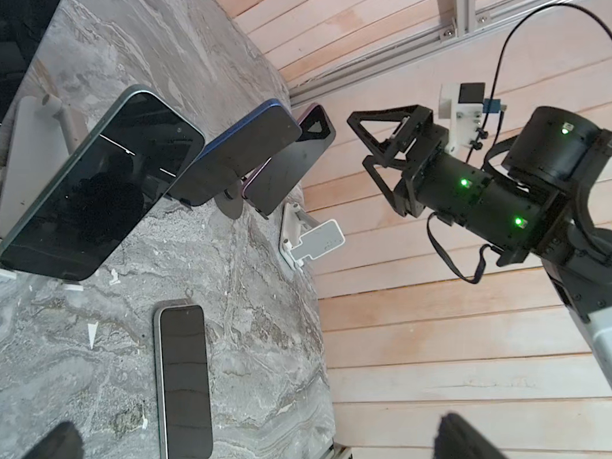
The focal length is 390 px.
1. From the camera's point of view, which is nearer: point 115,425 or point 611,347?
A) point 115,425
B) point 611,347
A
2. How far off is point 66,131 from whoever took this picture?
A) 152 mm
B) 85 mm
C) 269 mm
C
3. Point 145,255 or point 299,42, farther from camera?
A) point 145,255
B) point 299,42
B
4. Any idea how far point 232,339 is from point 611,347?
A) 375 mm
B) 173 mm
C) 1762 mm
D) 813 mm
A
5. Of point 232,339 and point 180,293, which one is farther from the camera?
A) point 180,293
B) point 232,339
B
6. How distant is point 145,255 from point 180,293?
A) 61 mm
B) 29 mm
A
